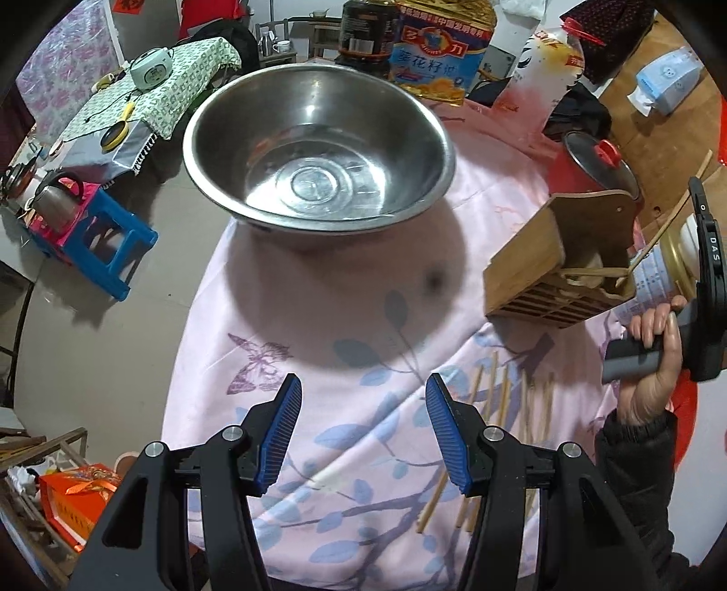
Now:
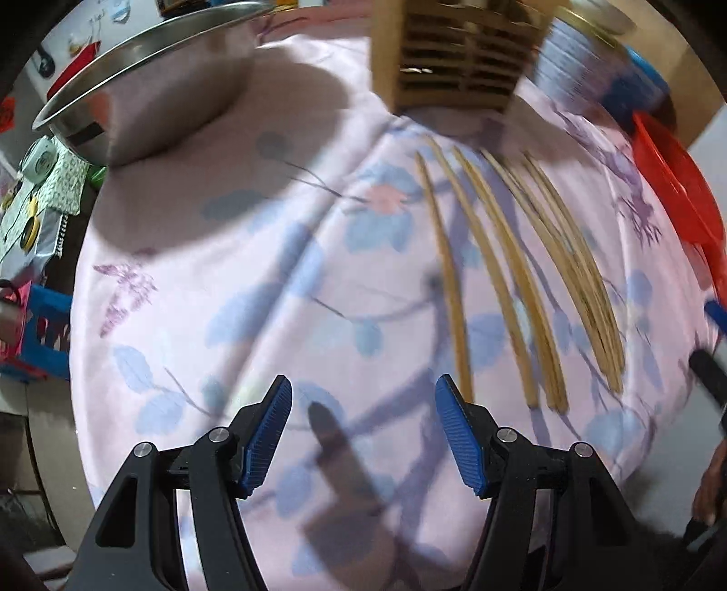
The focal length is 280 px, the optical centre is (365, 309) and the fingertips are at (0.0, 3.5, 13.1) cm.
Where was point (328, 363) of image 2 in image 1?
[375, 475]
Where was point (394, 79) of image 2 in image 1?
[499, 302]
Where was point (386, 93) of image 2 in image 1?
[490, 302]
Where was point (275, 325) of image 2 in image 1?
[358, 448]
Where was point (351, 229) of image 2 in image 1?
[419, 410]
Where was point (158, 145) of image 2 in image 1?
[304, 249]
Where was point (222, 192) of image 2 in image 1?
[351, 337]
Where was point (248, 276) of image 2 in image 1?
[353, 415]
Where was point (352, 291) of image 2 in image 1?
[404, 445]
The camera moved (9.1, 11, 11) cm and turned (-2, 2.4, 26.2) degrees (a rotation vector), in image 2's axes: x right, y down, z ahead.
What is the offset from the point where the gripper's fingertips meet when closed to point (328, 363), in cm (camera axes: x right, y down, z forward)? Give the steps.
In image 1: (375, 475)
Lens distortion: too large to triangulate
Depth ≈ 14.2 cm
Right of the camera = (x - centre x) · depth / focal length = (328 - 365) · 14.2 / 280 = -1.9 cm
Down from the camera = (y - centre y) · depth / focal length = (363 - 309) · 14.2 / 280 = 2.7 cm
From the fingertips = (right, down, depth) - fingertips = (-1.9, 2.7, 14.2) - (0.0, 3.5, 13.1) = (-1.9, -0.8, 1.1) cm
Between the fingers? maybe
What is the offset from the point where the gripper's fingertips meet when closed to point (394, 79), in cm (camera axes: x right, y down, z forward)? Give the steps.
In image 1: (499, 302)
Lens distortion: too large to triangulate
Depth ≈ 16.9 cm
Right of the camera ≈ 2.4 cm
Down from the camera ≈ -18.7 cm
From the fingertips = (right, down, depth) - fingertips = (2.4, -18.7, 16.9) - (0.0, 3.5, 13.1) = (2.4, -22.2, 3.8) cm
Between the fingers? no
